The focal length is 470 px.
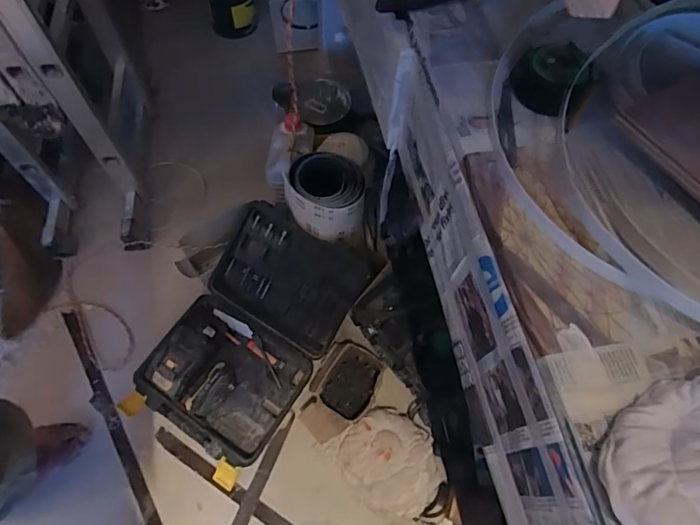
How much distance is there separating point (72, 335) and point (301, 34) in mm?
1207

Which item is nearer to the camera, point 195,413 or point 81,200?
point 195,413

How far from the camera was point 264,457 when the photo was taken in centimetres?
102.8

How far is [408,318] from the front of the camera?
1.093 meters

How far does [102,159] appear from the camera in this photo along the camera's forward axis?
1.120 m

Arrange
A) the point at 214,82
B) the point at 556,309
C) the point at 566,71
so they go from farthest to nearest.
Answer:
the point at 214,82
the point at 566,71
the point at 556,309

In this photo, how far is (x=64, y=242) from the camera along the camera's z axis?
1.216 meters

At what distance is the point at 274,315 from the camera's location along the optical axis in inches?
44.05

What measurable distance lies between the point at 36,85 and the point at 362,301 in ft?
2.674

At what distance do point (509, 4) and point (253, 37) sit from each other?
127.9cm

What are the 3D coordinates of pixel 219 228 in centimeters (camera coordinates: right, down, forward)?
(-32.4, -8.7, 115.2)

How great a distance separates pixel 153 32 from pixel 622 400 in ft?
6.069

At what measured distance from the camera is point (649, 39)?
18.85 inches

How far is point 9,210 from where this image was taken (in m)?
1.132

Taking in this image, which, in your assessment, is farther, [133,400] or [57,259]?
[57,259]

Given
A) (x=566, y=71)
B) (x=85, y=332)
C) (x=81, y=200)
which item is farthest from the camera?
(x=81, y=200)

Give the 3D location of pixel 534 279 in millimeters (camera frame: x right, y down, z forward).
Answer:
(152, 13, 395)

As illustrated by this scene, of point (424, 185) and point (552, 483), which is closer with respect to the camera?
point (552, 483)

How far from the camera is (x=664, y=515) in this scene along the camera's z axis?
11.58 inches

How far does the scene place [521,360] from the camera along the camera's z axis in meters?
0.401

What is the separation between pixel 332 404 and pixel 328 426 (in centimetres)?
5.7

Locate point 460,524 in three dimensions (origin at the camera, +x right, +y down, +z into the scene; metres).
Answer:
(0.204, 0.483, 0.921)

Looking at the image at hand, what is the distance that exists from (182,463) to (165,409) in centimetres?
11.9
